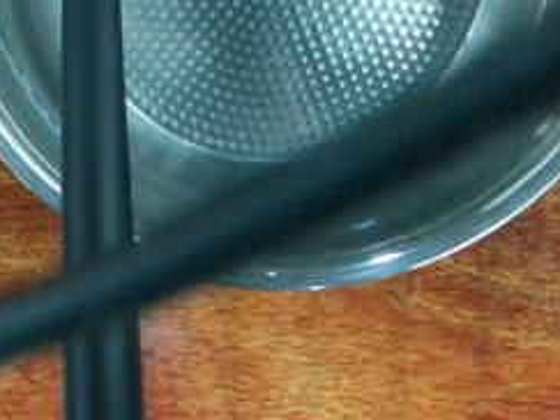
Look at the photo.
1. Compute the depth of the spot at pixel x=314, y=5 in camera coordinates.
It's roughly 48.9 cm from the lens.
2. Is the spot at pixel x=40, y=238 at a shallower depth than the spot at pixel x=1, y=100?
No.
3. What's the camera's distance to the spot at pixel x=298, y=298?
Close to 51.2 cm.
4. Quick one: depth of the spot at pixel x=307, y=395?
Somewhere near 51.7 cm.
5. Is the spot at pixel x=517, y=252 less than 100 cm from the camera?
Yes.
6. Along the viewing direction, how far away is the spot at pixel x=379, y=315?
Close to 51.5 cm.
